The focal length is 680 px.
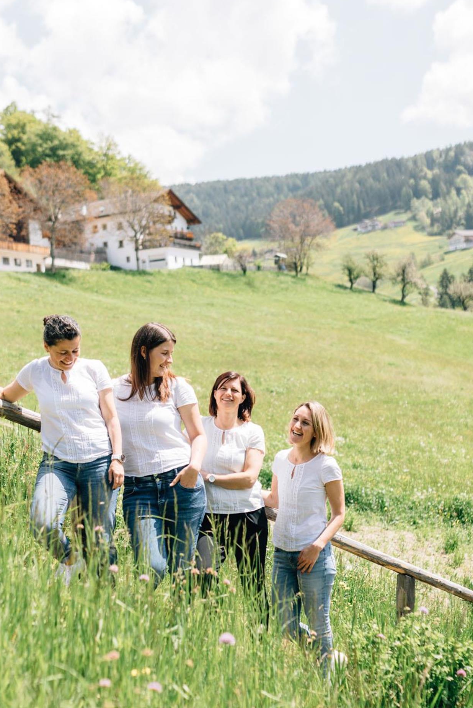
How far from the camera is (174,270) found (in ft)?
207

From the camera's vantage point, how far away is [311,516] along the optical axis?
4950 mm

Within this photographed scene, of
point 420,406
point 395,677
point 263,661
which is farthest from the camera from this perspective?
point 420,406

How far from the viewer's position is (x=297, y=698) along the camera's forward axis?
8.96 feet

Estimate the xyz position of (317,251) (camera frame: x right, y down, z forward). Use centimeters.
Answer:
(885, -1126, 7640)

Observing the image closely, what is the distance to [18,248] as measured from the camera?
195ft

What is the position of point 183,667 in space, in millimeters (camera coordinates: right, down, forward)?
(-203, 1205, 2523)

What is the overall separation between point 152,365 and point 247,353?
2782 cm

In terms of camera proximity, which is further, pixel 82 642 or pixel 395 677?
pixel 395 677

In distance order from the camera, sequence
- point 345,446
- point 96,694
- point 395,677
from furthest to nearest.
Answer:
point 345,446
point 395,677
point 96,694

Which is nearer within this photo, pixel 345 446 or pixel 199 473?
pixel 199 473

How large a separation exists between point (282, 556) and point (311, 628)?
21.5 inches

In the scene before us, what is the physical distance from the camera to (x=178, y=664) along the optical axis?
253cm

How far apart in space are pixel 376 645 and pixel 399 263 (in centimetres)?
7437

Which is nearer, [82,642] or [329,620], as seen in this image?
[82,642]

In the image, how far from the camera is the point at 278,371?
94.7 feet

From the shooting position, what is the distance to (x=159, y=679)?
237 cm

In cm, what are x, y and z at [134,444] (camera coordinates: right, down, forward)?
(-70, 63, 462)

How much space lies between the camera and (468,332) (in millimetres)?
52521

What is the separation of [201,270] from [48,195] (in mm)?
16390

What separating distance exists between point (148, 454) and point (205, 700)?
2377 millimetres

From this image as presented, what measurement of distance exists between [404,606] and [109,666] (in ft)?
14.0

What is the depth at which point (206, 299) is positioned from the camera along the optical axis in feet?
175
